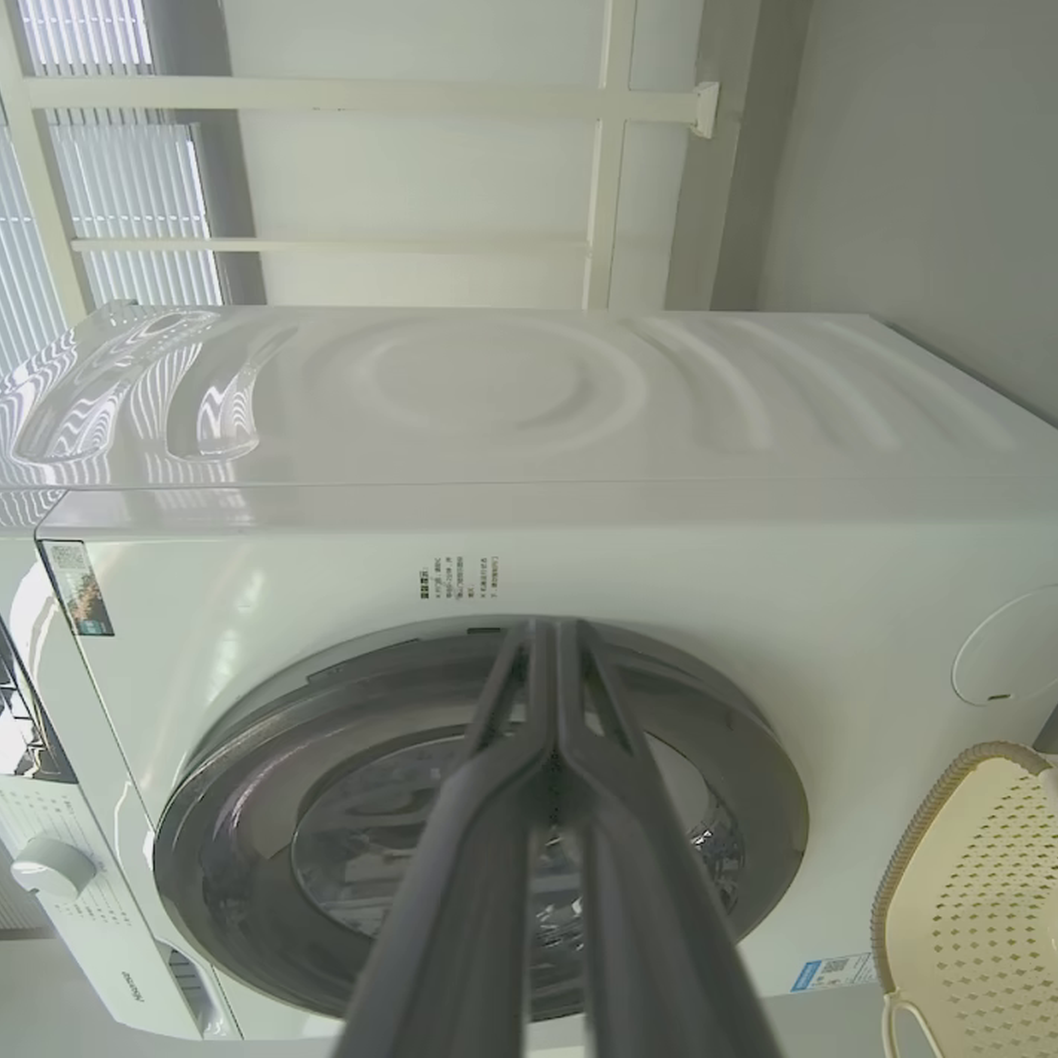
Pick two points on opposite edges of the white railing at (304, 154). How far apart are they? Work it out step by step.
Real size ≈ 92.5 cm
Edges: (15, 154), (622, 154)
Size in pixels = 622 - 15 = 607 px
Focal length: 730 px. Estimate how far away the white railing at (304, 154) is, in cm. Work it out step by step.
Distance from the camera = focal length · real size / size in pixels = 730 · 92.5 / 607 = 111.2 cm
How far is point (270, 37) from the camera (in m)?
1.13
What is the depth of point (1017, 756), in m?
0.44
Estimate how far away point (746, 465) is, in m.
0.49
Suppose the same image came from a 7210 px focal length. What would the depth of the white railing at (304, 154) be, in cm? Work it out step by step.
Distance from the camera = focal length · real size / size in pixels = 7210 · 92.5 / 607 = 1098.7 cm
